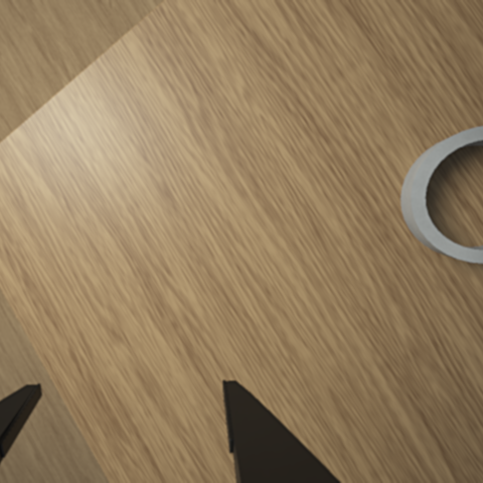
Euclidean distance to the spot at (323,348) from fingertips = 21.8cm
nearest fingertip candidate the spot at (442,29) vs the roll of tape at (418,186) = The roll of tape
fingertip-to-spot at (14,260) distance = 29.5cm
